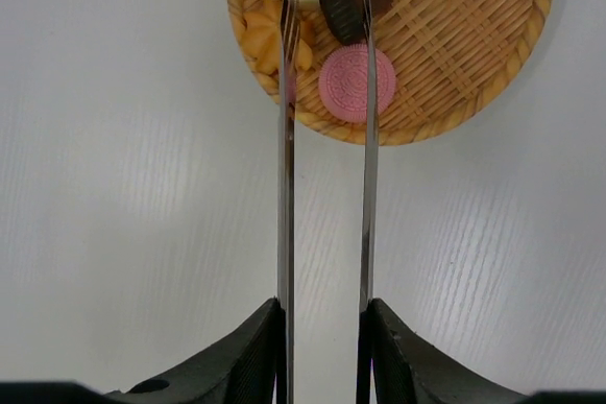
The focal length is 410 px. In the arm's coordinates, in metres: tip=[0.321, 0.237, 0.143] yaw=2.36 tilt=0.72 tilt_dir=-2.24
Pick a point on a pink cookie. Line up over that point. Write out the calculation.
Pink cookie: pixel (341, 84)
Spot straight below the gripper: (345, 249)
Gap right in the picture: about -0.002 m
Gap up in the picture: about 0.100 m
Picture right, in the arm's axes = (cos(yaw), sin(yaw)) = (cos(2.36), sin(2.36)) = (-0.710, 0.704)
Picture up, in the arm's axes = (-sin(yaw), cos(yaw)) = (-0.704, -0.710)
Move = gap right * picture right + gap up * picture up = -0.002 * (-0.710, 0.704) + 0.100 * (-0.704, -0.710) = (-0.069, -0.072) m
New position = tip + move = (0.321, 0.237) + (-0.069, -0.072) = (0.252, 0.165) m
Distance to move = sqrt((-0.069)^2 + (-0.072)^2) = 0.100 m
Lined up before the move (within 0.02 m)? 0.100 >= 0.02, so no
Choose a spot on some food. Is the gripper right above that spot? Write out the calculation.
Food: pixel (261, 39)
Spot straight below the gripper: (345, 249)
Gap right in the picture: about -0.045 m
Gap up in the picture: about 0.123 m
Picture right, in the arm's axes = (cos(yaw), sin(yaw)) = (cos(2.36), sin(2.36)) = (-0.710, 0.704)
Picture up, in the arm's axes = (-sin(yaw), cos(yaw)) = (-0.704, -0.710)
Move = gap right * picture right + gap up * picture up = -0.045 * (-0.710, 0.704) + 0.123 * (-0.704, -0.710) = (-0.055, -0.119) m
New position = tip + move = (0.321, 0.237) + (-0.055, -0.119) = (0.266, 0.118) m
Distance to move = sqrt((-0.055)^2 + (-0.119)^2) = 0.131 m
Lined up (within 0.02 m)? 0.131 >= 0.02, so no
